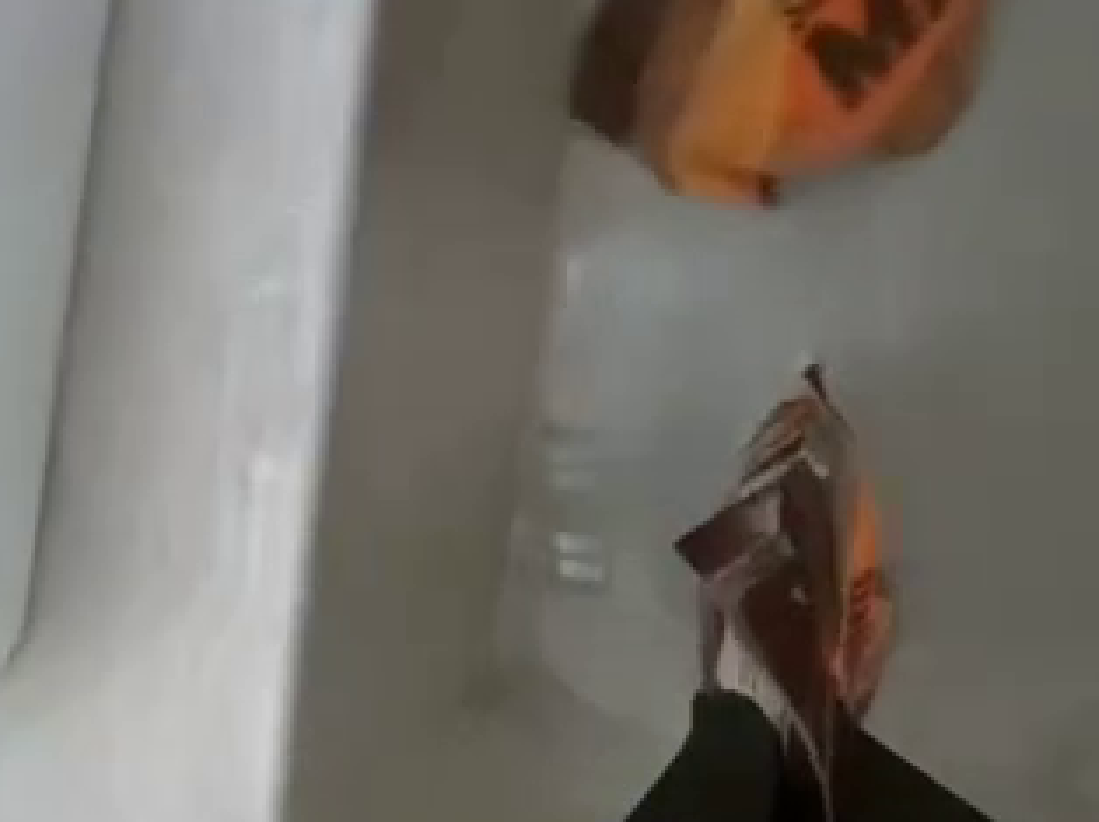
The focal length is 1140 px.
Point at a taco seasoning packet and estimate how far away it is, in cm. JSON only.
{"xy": [778, 54], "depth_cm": 13.5}
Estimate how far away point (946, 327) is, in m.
0.195
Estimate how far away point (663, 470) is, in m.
0.205
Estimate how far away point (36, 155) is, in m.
0.187
